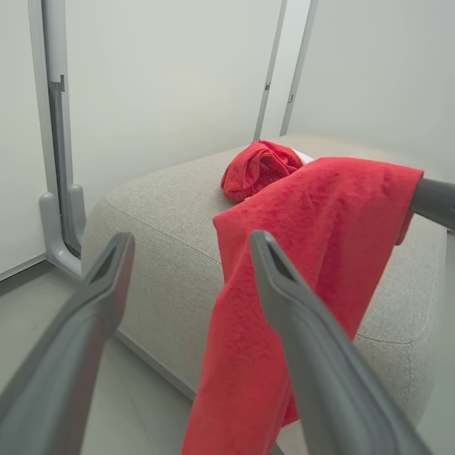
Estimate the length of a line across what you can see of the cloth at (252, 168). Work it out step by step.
Physical span ~ 12.0 cm
Edges: (221, 187), (289, 148)
Span in the image = sqrt((289 - 221)**2 + (187 - 148)**2) = 78 px
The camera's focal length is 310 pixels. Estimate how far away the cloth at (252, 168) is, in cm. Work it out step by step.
Depth = focal length * physical span / span in the image = 310 * 12.0 / 78 = 47.7 cm
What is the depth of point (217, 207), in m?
0.484
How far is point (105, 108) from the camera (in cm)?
77.7
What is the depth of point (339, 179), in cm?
18.4
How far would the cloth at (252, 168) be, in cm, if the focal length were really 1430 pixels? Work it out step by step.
Depth = focal length * physical span / span in the image = 1430 * 12.0 / 78 = 220.0 cm
